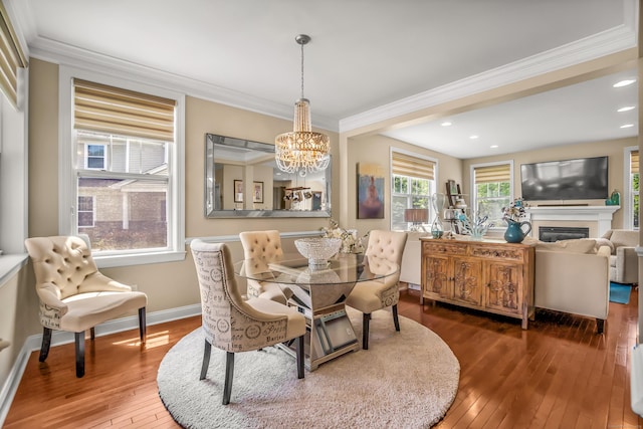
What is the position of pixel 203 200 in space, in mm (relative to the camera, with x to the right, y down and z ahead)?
(-1374, -164, 3570)

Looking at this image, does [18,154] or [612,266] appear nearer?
[18,154]

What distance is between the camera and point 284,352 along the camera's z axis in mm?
2549

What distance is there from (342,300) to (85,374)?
1.97 meters

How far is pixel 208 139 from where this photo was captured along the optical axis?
357 cm

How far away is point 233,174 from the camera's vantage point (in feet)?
12.5

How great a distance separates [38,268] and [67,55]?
1870 mm

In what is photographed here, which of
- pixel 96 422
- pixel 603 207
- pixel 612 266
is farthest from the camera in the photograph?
pixel 603 207

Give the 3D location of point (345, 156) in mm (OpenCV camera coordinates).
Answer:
(377, -930, 4898)

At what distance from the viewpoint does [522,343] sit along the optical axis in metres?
2.77

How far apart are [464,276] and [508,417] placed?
1.93 m

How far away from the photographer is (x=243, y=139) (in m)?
3.89

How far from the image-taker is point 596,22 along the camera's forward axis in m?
2.34

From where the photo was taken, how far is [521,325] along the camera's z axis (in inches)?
125

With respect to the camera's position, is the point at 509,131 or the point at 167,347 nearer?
the point at 167,347

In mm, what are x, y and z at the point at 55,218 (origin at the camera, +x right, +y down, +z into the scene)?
(-2360, 36, 2725)

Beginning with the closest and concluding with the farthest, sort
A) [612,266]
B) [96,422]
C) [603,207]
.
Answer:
1. [96,422]
2. [612,266]
3. [603,207]

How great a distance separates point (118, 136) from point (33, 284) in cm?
152

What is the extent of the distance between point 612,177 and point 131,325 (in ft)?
27.9

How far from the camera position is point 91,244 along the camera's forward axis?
3.00 meters

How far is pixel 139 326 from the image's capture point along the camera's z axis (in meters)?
2.89

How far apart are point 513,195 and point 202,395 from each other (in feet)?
25.7
